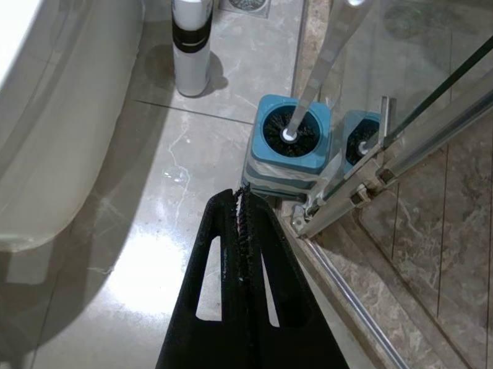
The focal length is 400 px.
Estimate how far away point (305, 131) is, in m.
0.543
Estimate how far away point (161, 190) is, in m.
0.703
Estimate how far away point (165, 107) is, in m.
0.738
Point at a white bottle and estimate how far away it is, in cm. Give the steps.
Location: (185, 57)
Edge pixels: (173, 48), (209, 48)
Size in the image = 209 - 173 = 36 px
True size ≈ 5.6 cm
Depth = focal length * true size / size in the image = 400 * 5.6 / 36 = 62.2 cm
